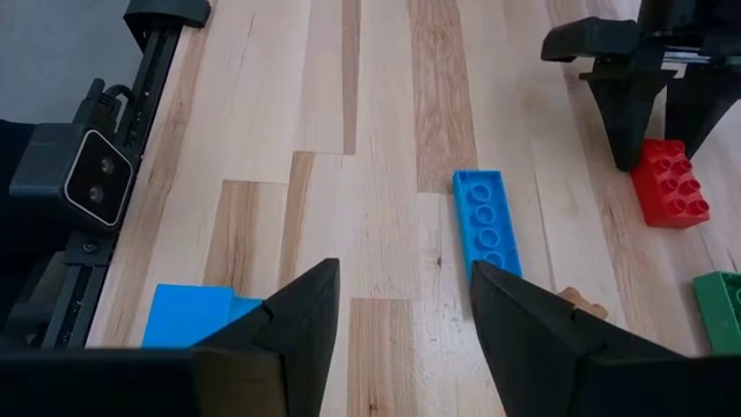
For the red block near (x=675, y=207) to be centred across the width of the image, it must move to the left.
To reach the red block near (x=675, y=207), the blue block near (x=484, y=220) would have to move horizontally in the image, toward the right.
